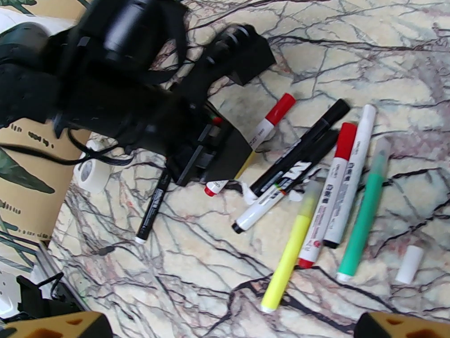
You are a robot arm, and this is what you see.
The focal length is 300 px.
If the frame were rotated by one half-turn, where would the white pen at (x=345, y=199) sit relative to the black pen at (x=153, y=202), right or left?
Left.
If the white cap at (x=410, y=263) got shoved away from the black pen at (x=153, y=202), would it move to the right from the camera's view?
Yes.
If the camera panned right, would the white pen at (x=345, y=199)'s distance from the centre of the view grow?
No.
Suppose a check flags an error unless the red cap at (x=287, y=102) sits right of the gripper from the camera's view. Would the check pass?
Yes.
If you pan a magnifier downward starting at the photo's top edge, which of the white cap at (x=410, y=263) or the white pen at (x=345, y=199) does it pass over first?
The white pen.
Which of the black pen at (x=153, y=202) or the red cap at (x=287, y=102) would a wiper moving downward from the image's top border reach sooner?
The red cap.
